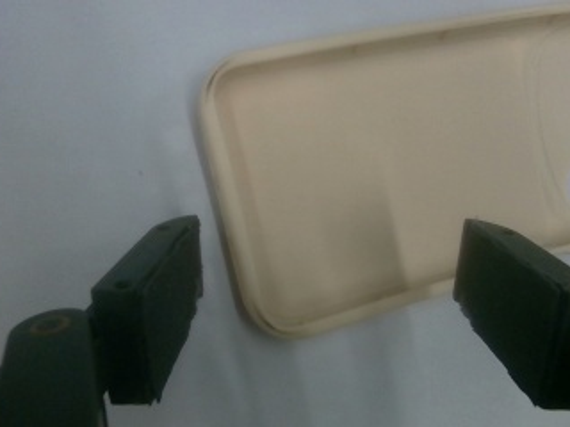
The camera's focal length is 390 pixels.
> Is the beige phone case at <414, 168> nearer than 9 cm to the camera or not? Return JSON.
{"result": false}
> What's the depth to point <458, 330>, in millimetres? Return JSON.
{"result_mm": 132}
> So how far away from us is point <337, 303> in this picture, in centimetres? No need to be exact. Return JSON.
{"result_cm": 12}
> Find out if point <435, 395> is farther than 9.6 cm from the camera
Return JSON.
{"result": true}
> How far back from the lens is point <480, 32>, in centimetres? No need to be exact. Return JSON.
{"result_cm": 13}
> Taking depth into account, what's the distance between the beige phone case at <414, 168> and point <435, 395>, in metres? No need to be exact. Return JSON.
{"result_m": 0.08}
